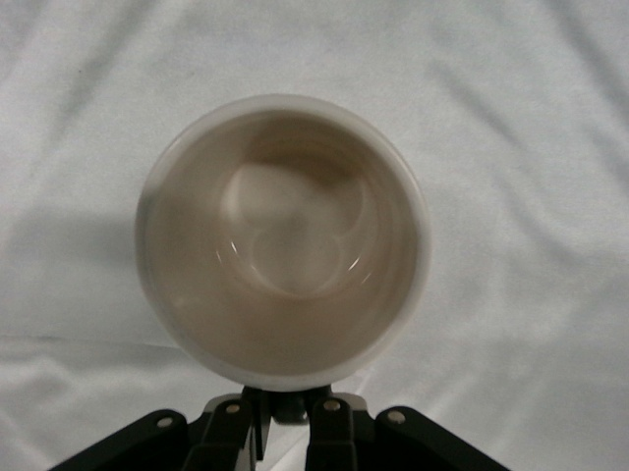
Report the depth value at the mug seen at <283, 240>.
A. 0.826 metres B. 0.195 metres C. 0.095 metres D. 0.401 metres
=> B.
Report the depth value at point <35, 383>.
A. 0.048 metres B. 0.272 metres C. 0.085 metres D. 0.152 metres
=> B.
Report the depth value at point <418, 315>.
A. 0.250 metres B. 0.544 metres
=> A.
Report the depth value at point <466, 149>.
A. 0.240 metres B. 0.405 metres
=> A.
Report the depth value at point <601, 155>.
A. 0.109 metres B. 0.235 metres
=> B.
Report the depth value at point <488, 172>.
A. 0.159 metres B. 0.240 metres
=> B.
